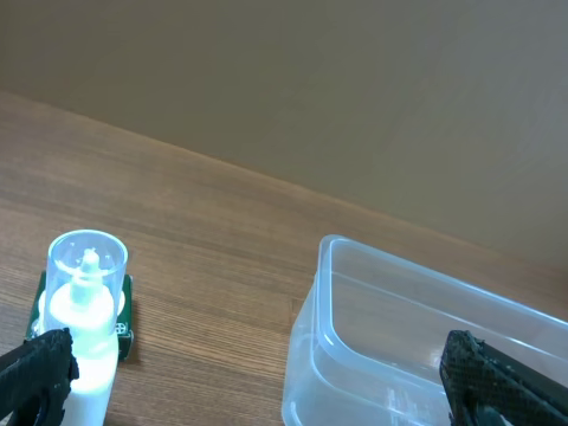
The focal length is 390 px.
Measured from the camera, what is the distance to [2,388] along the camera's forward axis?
67mm

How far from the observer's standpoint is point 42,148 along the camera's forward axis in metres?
0.46

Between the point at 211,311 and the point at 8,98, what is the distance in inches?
18.48

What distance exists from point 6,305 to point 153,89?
38.3 centimetres

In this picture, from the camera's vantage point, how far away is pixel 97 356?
0.16 meters

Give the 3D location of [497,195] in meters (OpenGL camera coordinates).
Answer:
(0.349, 0.028, -0.650)

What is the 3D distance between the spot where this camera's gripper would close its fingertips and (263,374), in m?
0.22

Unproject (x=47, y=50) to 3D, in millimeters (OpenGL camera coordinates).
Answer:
(-337, 232, -523)

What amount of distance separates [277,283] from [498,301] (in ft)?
0.66

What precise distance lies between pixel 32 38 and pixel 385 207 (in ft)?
1.94

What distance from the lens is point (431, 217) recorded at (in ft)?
2.20

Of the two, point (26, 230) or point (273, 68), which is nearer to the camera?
point (26, 230)

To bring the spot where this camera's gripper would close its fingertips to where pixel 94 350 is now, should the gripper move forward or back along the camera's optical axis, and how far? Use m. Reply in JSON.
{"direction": "forward", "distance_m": 0.060}

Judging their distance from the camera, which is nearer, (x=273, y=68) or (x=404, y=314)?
(x=404, y=314)

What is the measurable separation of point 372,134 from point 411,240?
0.18 metres

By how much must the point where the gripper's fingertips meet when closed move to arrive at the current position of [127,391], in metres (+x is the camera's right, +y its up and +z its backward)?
(-0.096, -0.083, -0.150)

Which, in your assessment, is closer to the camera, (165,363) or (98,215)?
(165,363)

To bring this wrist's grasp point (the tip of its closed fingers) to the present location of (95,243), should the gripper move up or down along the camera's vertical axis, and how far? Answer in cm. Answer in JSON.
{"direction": "up", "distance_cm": 2.2}

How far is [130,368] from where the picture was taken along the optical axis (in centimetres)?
25.9

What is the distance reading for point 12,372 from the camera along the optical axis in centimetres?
7.0

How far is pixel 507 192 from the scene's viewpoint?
64.7 cm

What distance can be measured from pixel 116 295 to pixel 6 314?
0.536ft

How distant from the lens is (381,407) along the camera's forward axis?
0.23 metres

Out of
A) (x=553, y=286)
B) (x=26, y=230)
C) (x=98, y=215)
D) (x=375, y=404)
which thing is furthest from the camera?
(x=553, y=286)

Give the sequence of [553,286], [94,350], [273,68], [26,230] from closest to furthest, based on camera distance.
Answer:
[94,350] → [26,230] → [273,68] → [553,286]

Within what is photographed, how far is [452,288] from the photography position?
338 millimetres

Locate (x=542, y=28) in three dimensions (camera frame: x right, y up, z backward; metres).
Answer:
(0.339, 0.242, -0.523)
